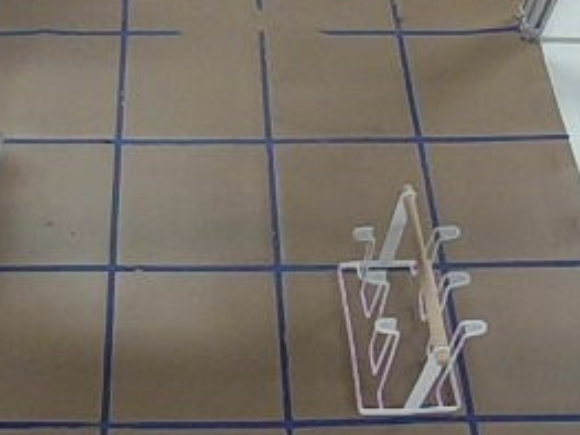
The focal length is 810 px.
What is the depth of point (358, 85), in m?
1.354
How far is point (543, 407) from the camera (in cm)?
106.6
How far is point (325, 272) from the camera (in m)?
1.173
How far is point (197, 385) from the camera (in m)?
1.088
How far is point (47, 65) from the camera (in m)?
1.380
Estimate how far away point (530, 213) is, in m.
1.223
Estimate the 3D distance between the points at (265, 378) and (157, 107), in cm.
51.3
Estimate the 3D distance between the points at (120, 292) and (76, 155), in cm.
26.3
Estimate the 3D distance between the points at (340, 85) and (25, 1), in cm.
58.4
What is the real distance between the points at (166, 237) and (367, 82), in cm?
45.2
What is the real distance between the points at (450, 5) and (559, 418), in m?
0.786
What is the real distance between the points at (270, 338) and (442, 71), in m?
0.592
